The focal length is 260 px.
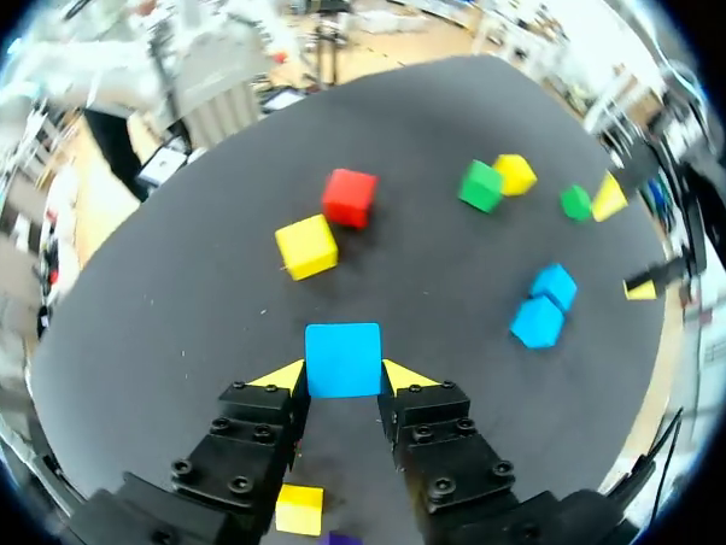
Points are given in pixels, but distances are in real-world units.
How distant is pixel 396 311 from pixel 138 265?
244 millimetres

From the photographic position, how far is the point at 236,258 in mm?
185

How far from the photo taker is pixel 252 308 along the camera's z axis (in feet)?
0.57

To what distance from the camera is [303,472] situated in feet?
0.46

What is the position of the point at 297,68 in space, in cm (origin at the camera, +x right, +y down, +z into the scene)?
(-47.5, -154.0, 140.9)

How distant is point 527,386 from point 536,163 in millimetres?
259

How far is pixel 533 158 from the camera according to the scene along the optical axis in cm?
24.8

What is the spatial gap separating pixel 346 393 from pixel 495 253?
175 millimetres

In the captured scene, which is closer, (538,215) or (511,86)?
(538,215)

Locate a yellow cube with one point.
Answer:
(300, 509)

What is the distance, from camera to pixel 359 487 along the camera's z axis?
13.8 cm

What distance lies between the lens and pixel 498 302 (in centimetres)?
18.8

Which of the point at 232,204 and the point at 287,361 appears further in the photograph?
the point at 232,204

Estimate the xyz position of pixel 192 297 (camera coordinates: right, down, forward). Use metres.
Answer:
(-0.138, 0.020, 0.173)

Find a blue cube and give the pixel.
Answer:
(341, 358)

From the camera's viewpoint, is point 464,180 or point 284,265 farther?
point 464,180

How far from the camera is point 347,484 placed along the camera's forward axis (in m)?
0.14

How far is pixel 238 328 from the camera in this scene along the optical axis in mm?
169

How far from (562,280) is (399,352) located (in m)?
0.15
